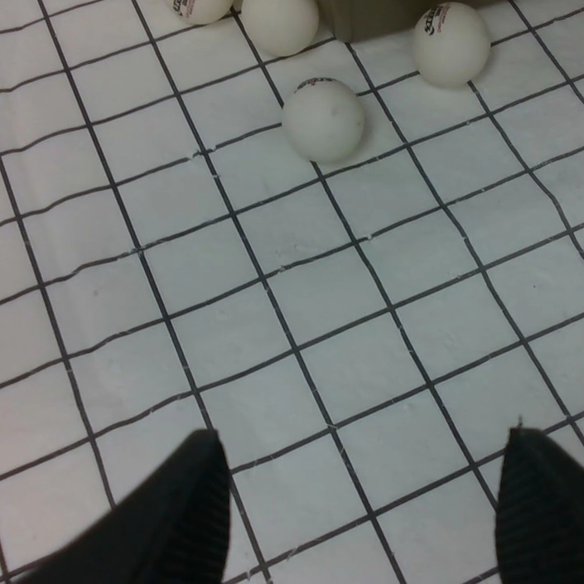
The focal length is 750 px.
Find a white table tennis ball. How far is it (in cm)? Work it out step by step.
Position in the image: (452, 36)
Opposite edges: (413, 45), (490, 45)
Size in pixels = 490 - 413 = 77 px
Actual size ~ 3.8 cm
Distance = focal length * actual size / size in pixels = 750 * 3.8 / 77 = 37.0 cm
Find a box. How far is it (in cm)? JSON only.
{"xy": [367, 13], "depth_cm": 38.1}
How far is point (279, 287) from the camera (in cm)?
35.1
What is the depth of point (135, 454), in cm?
31.9
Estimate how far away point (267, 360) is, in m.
0.336
